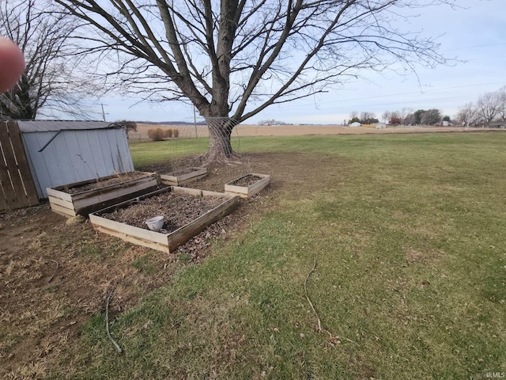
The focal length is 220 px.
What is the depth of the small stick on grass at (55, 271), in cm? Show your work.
Endpoints: (52, 259), (49, 283)
Physical span ≈ 30.1 cm
Span in the image = √((52 - 49)² + (283 - 259)²) = 24 px
Distance = focal length · physical span / span in the image = 220 · 30.1 / 24 = 275.9 cm
